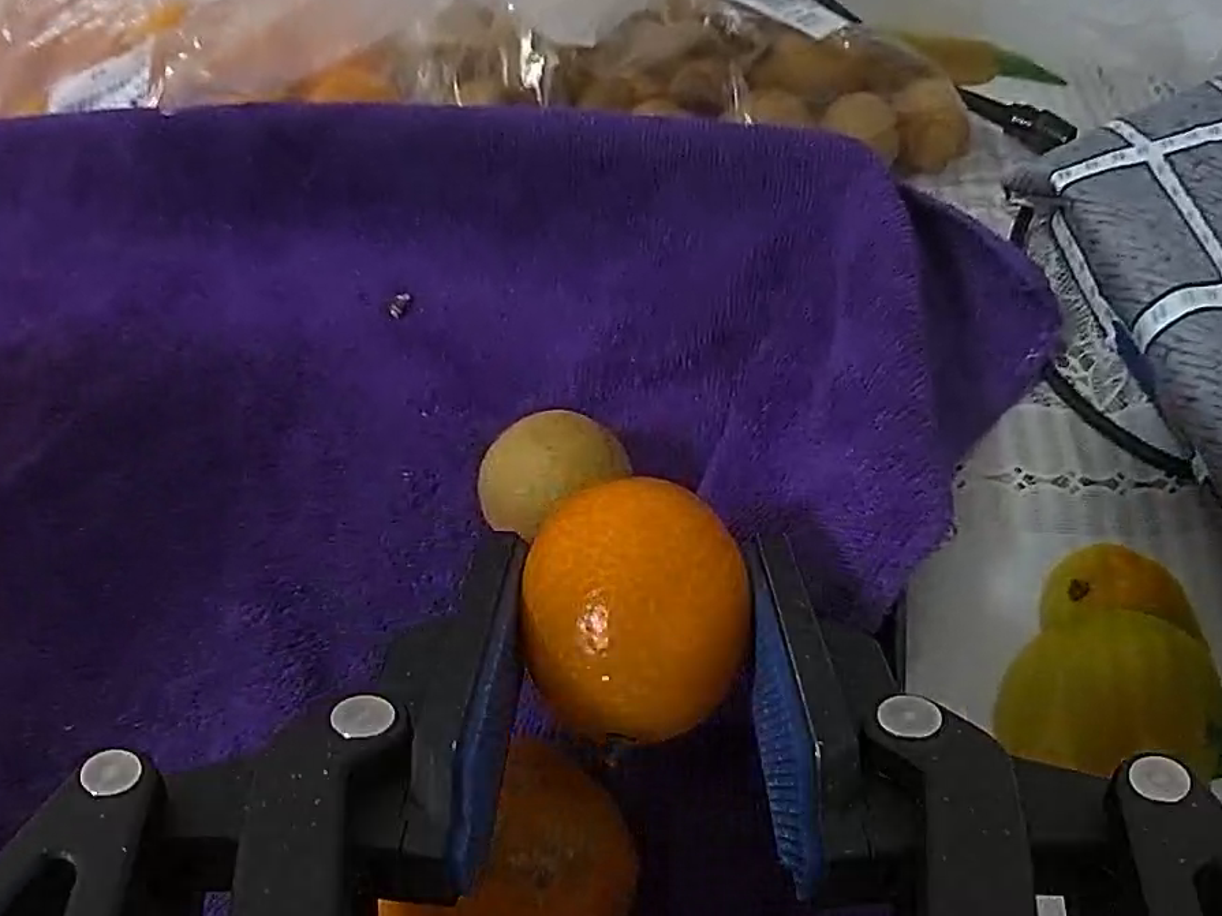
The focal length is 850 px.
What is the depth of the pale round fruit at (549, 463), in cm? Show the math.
Actual span ≈ 2.5 cm
Edges: (481, 510), (603, 428)
Apparent span = √((603 - 481)² + (510 - 428)²) = 147 px
Depth = focal length × actual span / apparent span = 850 × 2.5 / 147 = 14.5 cm
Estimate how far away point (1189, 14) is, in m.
0.180
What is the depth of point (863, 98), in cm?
21.7
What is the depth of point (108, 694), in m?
0.133
